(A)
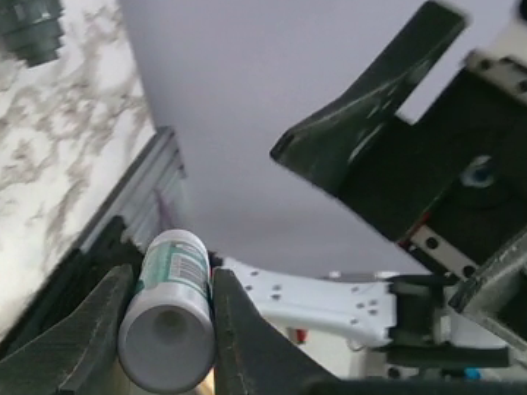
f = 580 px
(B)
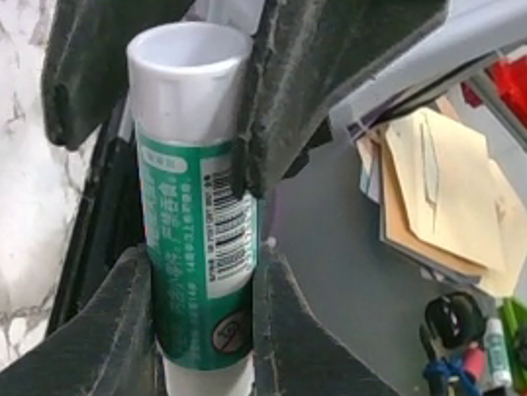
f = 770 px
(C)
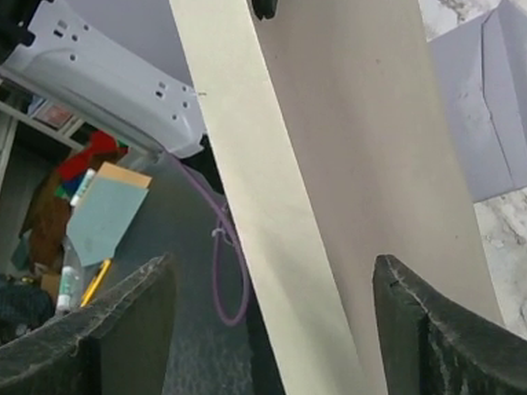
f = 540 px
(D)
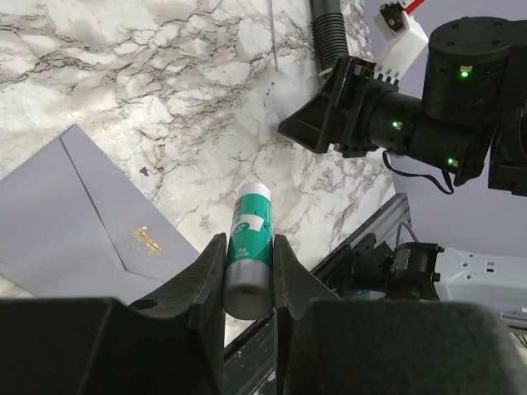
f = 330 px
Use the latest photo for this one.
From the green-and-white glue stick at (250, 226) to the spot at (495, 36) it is 9 inches.
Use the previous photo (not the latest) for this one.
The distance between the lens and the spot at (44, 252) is 99 inches.
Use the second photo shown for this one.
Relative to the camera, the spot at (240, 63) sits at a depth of 4 inches.
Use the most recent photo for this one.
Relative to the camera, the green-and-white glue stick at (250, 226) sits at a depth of 5 inches.
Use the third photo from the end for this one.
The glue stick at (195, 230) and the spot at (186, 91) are 1 inch apart.
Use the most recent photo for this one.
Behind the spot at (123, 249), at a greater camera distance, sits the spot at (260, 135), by 5 inches.
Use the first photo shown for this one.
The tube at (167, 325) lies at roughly 4 inches from the camera.
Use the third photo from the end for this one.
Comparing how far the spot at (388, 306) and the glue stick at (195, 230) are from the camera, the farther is the spot at (388, 306).
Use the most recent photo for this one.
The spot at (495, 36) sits 9 inches from the camera.
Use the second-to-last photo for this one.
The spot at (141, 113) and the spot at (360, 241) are 16 inches apart.
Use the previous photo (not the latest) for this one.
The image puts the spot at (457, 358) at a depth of 3 inches.
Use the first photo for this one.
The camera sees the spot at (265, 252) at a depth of 38 inches.
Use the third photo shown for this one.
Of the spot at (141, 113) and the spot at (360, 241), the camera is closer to the spot at (360, 241).
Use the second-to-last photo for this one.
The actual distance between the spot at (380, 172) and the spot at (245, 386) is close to 18 inches.
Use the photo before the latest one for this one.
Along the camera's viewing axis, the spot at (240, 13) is 6 inches out.
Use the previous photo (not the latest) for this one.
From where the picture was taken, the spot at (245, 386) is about 23 inches away.
